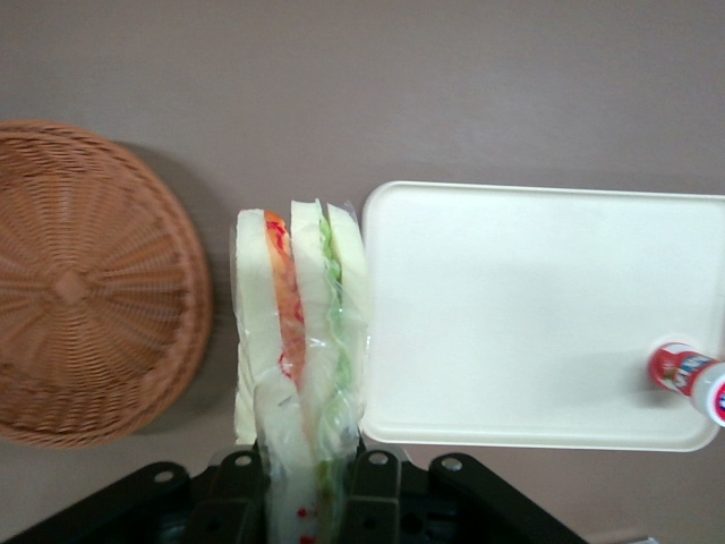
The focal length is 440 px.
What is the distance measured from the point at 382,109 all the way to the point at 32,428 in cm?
44.3

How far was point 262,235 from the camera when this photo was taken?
0.154 metres

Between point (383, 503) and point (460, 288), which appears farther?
point (460, 288)

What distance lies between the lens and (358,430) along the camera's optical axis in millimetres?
133

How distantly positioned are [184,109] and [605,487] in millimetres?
582

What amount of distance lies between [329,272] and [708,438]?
52.3 centimetres

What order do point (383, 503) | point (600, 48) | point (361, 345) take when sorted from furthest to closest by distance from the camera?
1. point (600, 48)
2. point (361, 345)
3. point (383, 503)

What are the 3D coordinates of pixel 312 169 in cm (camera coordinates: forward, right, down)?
(42.0, -5.1, -10.3)

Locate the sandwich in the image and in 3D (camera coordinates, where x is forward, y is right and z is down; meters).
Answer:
(297, 329), at (0.134, -0.021, 0.016)

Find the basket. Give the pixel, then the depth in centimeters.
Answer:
(78,283), 42.1 centimeters

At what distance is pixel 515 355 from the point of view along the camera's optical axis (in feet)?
1.471

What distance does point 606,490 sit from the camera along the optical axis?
475 mm

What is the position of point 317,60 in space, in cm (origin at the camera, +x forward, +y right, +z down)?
(40.4, -4.4, -20.0)

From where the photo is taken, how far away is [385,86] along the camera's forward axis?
408 mm

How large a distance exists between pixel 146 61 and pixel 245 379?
15.27 inches

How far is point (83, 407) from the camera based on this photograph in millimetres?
427

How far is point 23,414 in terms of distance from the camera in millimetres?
415

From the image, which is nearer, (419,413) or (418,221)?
(418,221)

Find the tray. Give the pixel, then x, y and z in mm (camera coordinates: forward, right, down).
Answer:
[545, 306], at (440, 181, 29)

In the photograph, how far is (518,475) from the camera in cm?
47.2
